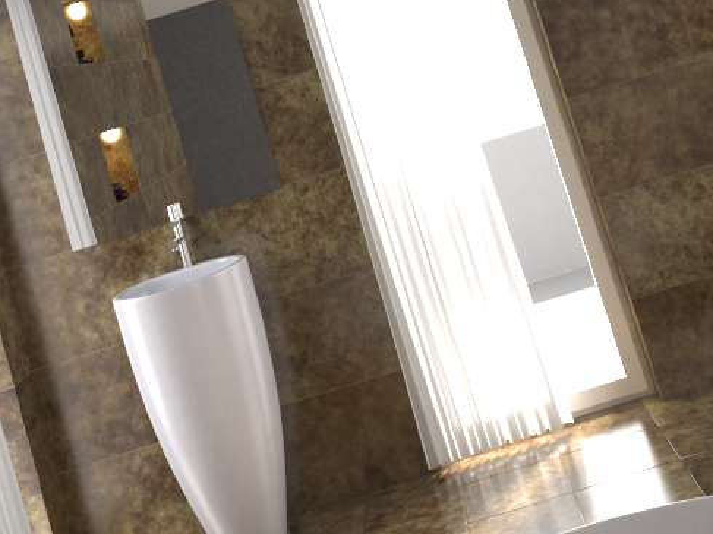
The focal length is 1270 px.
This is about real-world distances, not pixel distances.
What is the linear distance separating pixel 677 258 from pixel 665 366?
0.37 meters

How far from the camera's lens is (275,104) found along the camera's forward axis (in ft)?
14.8

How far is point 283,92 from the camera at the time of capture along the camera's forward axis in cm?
451

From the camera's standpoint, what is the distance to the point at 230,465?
432cm

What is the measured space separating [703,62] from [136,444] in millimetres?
2377

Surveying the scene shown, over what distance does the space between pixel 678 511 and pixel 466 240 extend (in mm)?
1462

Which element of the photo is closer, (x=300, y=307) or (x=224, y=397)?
(x=224, y=397)

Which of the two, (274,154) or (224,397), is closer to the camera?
(224,397)

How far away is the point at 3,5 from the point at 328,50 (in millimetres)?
1188

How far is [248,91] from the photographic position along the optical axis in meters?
4.51

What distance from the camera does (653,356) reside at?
462 centimetres

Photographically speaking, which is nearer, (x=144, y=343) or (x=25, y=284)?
(x=144, y=343)

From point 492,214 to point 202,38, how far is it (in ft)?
3.89

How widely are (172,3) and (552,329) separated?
101 inches

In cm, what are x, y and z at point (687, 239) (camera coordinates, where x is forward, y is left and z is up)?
(455, -115, 10)

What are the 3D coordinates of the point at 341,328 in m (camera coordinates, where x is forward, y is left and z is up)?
(4.64, 0.05, -0.20)

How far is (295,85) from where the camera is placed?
451cm

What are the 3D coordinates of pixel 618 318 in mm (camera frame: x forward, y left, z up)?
(4708, -923, -166)

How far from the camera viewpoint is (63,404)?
4.72 metres

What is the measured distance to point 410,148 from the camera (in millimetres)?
4521

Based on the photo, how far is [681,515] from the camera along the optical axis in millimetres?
3269
